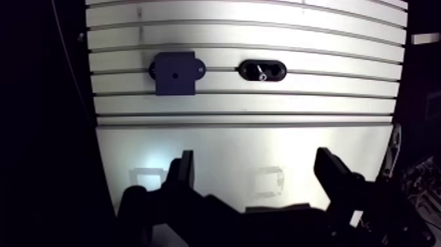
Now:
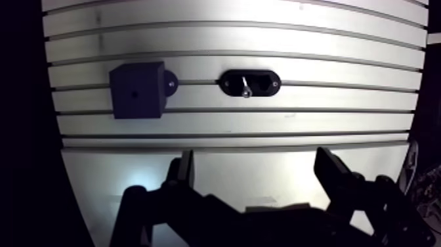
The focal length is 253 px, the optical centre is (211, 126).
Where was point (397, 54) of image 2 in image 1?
[381, 49]
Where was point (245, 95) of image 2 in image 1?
[261, 79]
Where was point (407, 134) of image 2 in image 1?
[391, 117]
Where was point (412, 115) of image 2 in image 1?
[394, 100]
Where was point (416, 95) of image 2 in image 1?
[397, 84]
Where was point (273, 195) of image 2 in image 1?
[280, 165]
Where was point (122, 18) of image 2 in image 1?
[160, 14]
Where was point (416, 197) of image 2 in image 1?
[406, 189]
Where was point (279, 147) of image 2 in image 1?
[285, 124]
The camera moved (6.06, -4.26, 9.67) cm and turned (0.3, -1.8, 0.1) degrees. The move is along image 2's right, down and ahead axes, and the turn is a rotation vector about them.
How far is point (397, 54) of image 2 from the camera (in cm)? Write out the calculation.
Match in image 1: (381, 49)
Lens distortion: too large to triangulate
Depth ≈ 40.2 cm
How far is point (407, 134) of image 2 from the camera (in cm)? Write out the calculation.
Match in image 1: (391, 117)
Lens distortion: too large to triangulate
Depth ≈ 47.6 cm
